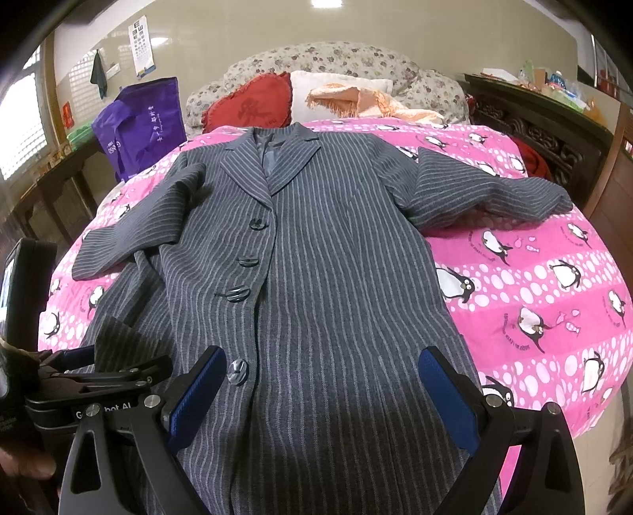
[request] How much is the distance from the point at 198,116 to the point at 351,134?
[1] 95.6 cm [2] 139.6 cm [3] 203.9 cm
[reply] [1] 95.6 cm
[request] How far is the point at 431,337 from the point at 414,149?
[1] 5.4 cm [2] 37.1 cm [3] 10.2 cm [4] 19.5 cm
[reply] [2] 37.1 cm
[request] What depth would a depth sensor at the camera report for the point at 467,196?
[1] 12.1 cm [2] 23.7 cm
[reply] [2] 23.7 cm
[request] Kindly provide the distance between the point at 467,196 and the point at 469,269.
[1] 14.3 cm [2] 8.7 cm [3] 23.6 cm [4] 5.2 cm
[reply] [2] 8.7 cm
[request] The point at 226,105 is how far from the camera?
[1] 75.6 cm [2] 151.0 cm [3] 106.9 cm [4] 53.5 cm
[reply] [1] 75.6 cm
[request] Compute the depth of the point at 351,134 in camera coordinates.
[1] 22.0 cm [2] 12.4 cm [3] 68.5 cm [4] 38.8 cm
[reply] [4] 38.8 cm
